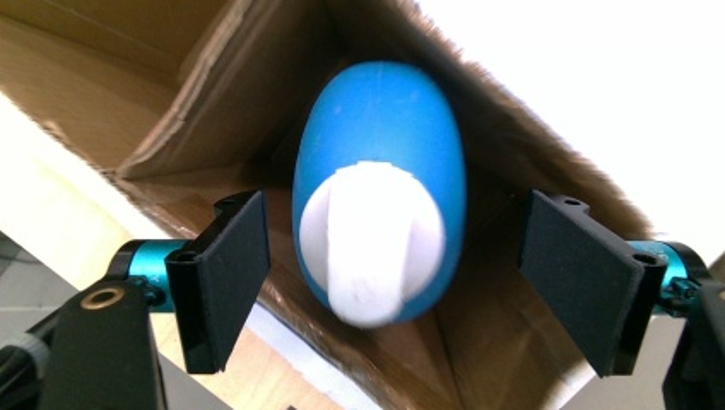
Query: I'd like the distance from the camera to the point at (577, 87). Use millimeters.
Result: around 261 mm
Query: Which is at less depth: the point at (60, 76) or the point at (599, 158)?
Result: the point at (60, 76)
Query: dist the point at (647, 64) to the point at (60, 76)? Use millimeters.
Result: around 342 mm
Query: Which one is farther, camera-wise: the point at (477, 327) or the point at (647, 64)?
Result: the point at (647, 64)
